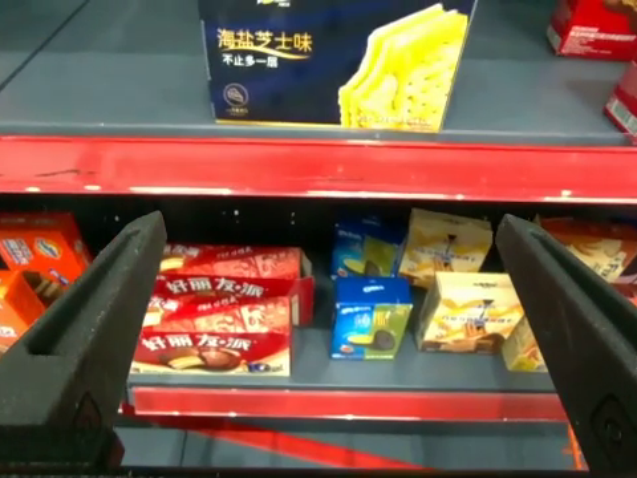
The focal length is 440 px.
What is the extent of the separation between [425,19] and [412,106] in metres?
0.051

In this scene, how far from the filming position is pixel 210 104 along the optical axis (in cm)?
30.5

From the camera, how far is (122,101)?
12.01 inches

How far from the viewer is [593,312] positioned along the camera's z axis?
89 millimetres

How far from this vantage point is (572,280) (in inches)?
3.92

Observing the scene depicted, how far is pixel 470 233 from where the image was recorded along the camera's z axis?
0.568 m

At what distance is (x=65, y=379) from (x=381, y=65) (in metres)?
0.236

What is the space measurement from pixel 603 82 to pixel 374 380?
422mm

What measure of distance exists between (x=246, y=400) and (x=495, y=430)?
23.44 inches

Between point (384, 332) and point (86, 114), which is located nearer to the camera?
point (86, 114)

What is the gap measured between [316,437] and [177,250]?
1.788ft

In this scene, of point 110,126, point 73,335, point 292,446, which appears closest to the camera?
point 73,335

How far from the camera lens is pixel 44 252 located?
0.575 m

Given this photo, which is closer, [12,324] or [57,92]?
[57,92]

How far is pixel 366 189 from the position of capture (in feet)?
0.959

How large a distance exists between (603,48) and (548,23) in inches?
3.21

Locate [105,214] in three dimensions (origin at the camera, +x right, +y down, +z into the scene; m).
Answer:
(-0.351, -0.040, 0.711)

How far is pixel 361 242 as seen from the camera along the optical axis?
0.601 metres

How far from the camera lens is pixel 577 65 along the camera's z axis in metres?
0.375

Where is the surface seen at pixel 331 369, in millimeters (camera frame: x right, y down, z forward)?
(16, 178, 599)

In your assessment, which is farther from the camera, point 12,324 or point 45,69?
point 12,324

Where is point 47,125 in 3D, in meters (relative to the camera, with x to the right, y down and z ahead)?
(-0.177, -0.074, 0.280)

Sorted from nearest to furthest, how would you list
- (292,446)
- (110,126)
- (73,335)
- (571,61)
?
(73,335)
(110,126)
(571,61)
(292,446)
